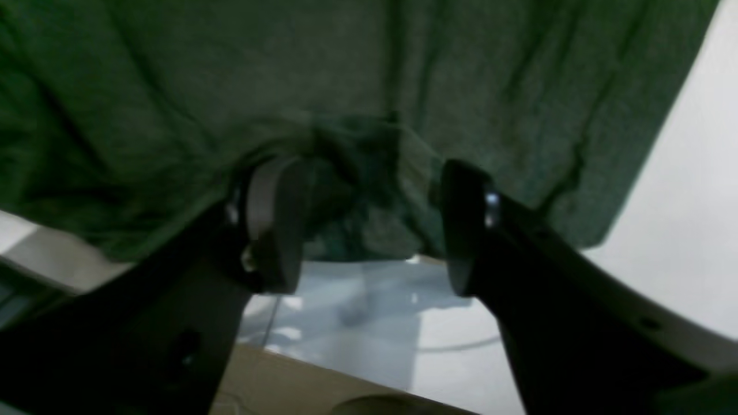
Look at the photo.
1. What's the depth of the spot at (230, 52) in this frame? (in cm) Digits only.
13.7
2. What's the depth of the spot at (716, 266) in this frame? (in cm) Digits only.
16.9
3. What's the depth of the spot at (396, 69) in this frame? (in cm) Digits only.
13.7
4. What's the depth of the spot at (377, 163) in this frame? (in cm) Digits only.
13.5
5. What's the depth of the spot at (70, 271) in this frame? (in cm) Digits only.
18.9
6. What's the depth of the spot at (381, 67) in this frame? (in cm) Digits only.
13.7
